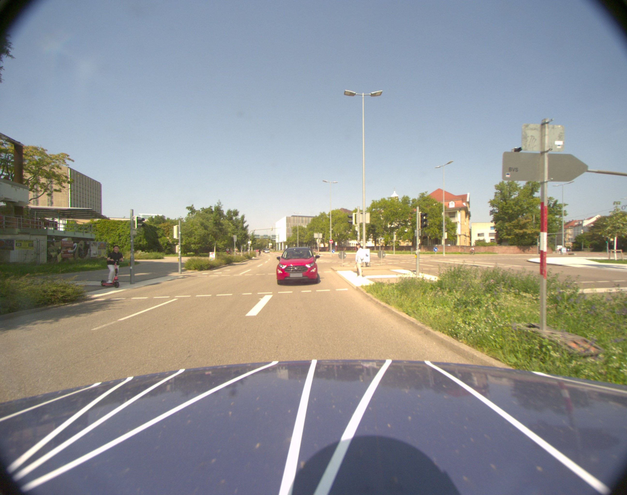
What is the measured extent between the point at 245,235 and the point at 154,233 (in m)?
21.7

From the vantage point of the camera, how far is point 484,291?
18.4 ft

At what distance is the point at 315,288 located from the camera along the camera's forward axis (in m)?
9.09

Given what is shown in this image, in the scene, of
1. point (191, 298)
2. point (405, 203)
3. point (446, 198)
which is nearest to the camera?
point (191, 298)

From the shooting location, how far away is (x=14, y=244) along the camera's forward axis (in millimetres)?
13505

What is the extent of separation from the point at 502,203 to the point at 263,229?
70865 mm

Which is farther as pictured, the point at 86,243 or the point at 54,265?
the point at 86,243

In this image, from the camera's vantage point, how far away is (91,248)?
17.5 metres

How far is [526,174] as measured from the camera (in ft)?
8.80

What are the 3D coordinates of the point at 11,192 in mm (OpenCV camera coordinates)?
(-25481, -4846, 18490)

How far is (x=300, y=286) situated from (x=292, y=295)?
168cm

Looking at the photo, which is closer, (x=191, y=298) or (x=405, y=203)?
(x=191, y=298)

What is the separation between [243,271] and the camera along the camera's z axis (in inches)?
655

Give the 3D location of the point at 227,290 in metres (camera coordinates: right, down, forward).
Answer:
(-3.64, 1.69, 9.23)

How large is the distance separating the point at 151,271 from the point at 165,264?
579 centimetres

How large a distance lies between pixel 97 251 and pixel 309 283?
2037cm

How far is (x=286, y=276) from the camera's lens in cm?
872

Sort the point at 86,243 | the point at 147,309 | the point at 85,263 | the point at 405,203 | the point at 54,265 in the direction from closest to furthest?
the point at 147,309
the point at 54,265
the point at 85,263
the point at 86,243
the point at 405,203

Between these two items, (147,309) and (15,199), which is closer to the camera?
(147,309)

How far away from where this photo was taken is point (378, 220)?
62771 millimetres

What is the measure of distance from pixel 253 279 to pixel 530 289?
11.2m

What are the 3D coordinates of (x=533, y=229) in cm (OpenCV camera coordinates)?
(5872, -539, 5922)

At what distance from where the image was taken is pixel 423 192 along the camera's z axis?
67.3 m
